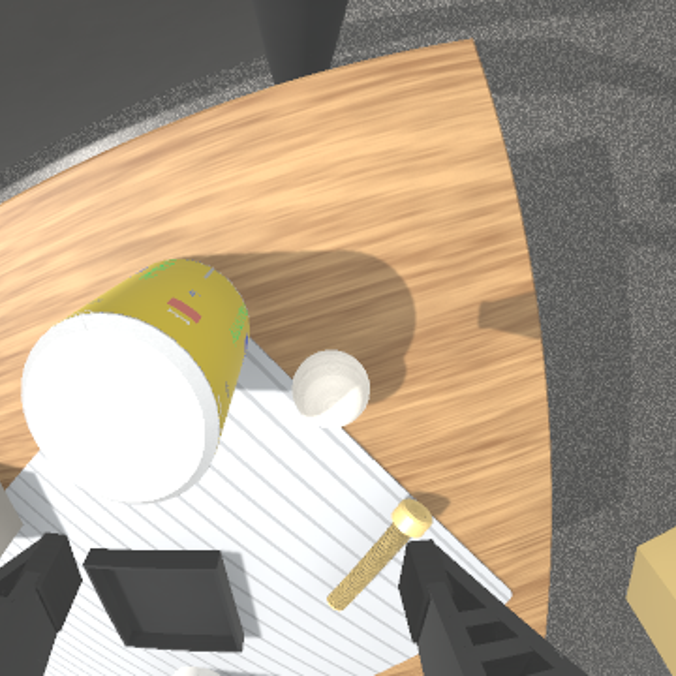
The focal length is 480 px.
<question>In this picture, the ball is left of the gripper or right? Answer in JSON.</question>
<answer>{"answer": "right"}</answer>
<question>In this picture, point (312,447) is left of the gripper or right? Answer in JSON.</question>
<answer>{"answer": "right"}</answer>
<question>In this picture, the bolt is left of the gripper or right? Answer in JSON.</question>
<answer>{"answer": "right"}</answer>
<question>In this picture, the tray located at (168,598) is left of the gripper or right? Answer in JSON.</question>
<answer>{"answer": "left"}</answer>
